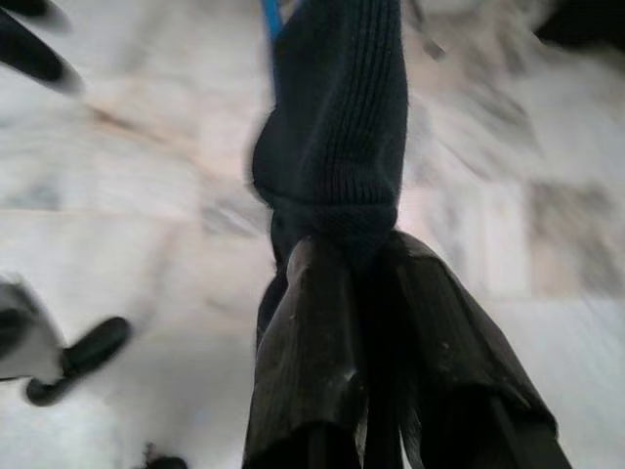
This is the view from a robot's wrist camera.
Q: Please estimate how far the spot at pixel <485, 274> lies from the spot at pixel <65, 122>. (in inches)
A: 39.7 inches.
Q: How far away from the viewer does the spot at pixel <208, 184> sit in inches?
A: 34.1 inches.
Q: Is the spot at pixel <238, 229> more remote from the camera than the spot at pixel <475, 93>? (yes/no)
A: No.
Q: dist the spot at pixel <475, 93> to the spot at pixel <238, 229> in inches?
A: 28.2 inches.
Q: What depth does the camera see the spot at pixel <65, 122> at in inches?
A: 34.6 inches.
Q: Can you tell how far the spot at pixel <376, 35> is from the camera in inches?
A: 2.8 inches.
